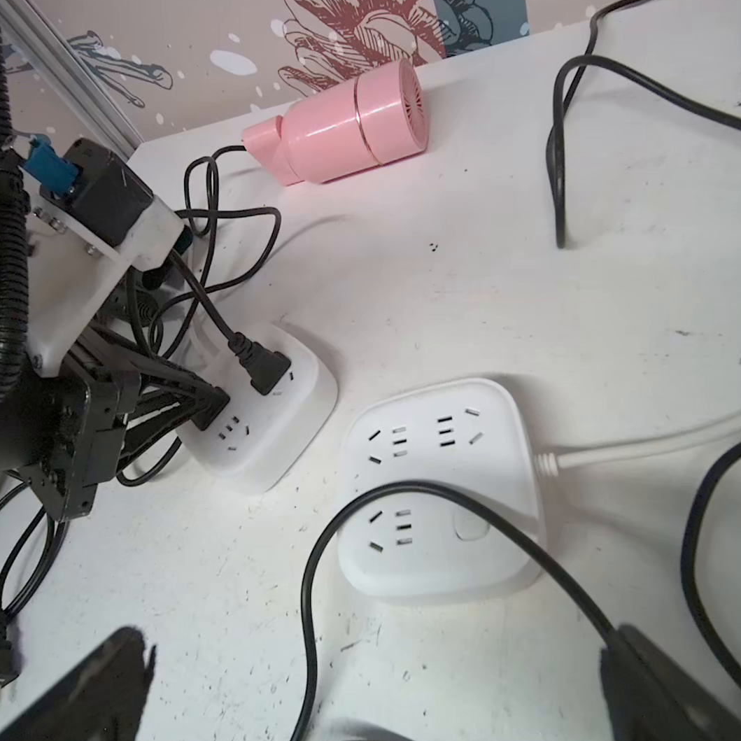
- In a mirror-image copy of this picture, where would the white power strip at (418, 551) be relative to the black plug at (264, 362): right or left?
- Left
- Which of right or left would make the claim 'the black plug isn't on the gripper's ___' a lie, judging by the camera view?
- Left
